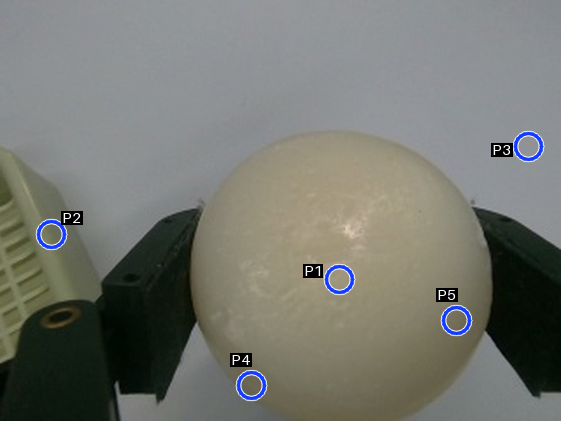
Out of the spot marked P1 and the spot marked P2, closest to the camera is the spot marked P1.
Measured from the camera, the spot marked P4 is 0.070 metres away.
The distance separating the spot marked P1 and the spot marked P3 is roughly 0.194 metres.
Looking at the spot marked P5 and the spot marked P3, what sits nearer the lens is the spot marked P5.
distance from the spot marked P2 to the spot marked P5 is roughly 0.154 metres
